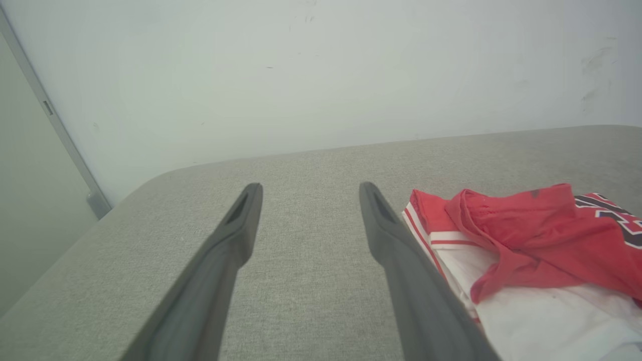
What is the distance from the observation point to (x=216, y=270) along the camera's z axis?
0.071 meters

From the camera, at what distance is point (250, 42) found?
1.880 ft

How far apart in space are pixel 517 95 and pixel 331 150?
1.802 feet

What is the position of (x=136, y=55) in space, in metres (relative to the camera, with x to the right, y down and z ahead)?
(-0.451, -0.285, 0.579)

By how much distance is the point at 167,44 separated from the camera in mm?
570

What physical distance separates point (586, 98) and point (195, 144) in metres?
1.101

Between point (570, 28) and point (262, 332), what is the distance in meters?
0.896

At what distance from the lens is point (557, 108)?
0.659 metres

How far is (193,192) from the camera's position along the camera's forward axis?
412 mm

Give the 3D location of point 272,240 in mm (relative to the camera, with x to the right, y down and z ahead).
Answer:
(-57, 80, 285)

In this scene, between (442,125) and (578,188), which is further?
(442,125)

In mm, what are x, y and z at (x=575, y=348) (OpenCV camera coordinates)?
(184, 129, 163)

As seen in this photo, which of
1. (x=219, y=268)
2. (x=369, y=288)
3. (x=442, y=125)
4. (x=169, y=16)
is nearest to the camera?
(x=219, y=268)

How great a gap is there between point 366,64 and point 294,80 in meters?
0.182

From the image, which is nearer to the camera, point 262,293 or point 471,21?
point 262,293

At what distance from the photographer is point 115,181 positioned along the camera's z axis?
0.754 meters

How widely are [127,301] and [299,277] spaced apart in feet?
0.578

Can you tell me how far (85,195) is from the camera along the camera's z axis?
0.717 metres

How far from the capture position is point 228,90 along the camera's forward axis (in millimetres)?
624

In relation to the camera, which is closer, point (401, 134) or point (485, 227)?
point (485, 227)

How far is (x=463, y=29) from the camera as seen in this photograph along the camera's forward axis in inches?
22.30

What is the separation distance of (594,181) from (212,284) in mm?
470

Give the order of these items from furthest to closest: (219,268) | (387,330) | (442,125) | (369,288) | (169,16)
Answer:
1. (442,125)
2. (169,16)
3. (369,288)
4. (387,330)
5. (219,268)
